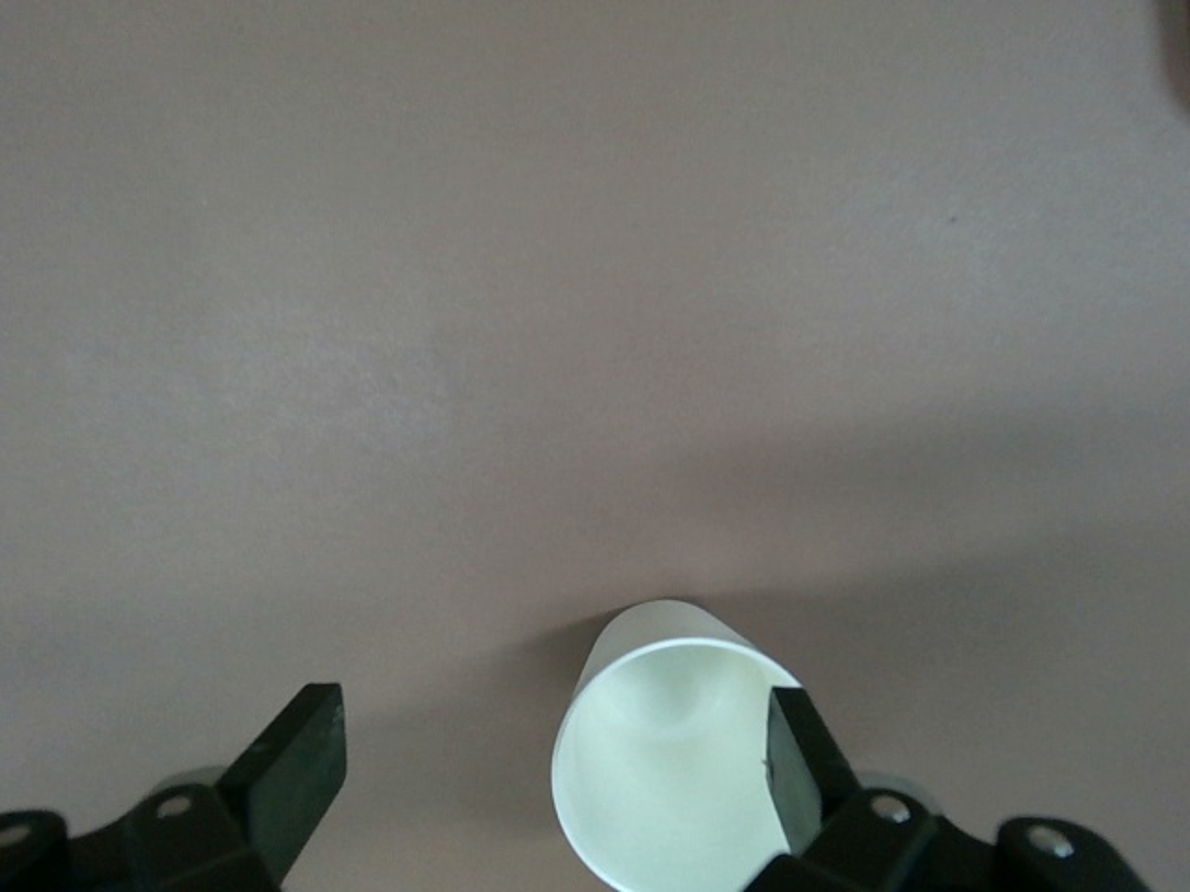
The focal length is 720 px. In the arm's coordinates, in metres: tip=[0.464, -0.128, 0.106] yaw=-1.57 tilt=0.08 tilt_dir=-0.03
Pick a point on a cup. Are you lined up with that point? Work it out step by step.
Cup: at (696, 716)
Spot straight below the gripper: (574, 611)
Error right in the image ≈ 0.046 m
Error up in the image ≈ -0.041 m
Image right, in the arm's axes = (cos(yaw), sin(yaw)) = (cos(-1.57), sin(-1.57)) = (0.001, -1.000)
Image up, in the arm's axes = (-sin(yaw), cos(yaw)) = (1.000, 0.001)
Move = error right × image right + error up × image up = 0.046 × (0.001, -1.000) + (-0.041) × (1.000, 0.001) = (-0.041, -0.046) m
Target = tip + move = (0.464, -0.128) + (-0.041, -0.046) = (0.423, -0.174) m
Distance to move = √((-0.041)² + (-0.046)²) = 0.062 m
Lined up (within 0.02 m)? 0.062 ≥ 0.02, so no
